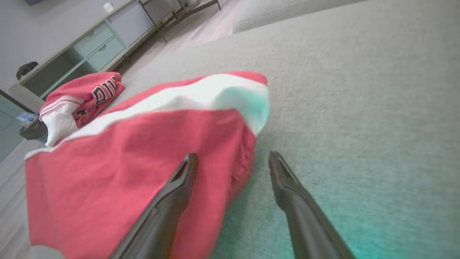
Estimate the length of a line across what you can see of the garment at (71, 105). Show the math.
True span ≈ 17.7 cm
Edge pixels: (45, 123), (119, 75)
Span in the image = √((119 - 45)² + (123 - 75)²) = 88 px
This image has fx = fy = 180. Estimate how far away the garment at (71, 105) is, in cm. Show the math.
Distance from the camera = focal length · true span / span in the image = 180 · 17.7 / 88 = 36.2 cm
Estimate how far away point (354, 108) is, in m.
0.121
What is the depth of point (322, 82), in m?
0.147
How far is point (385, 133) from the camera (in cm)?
10.3
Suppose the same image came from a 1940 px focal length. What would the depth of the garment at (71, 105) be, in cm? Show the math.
Distance from the camera = focal length · true span / span in the image = 1940 · 17.7 / 88 = 390.2 cm
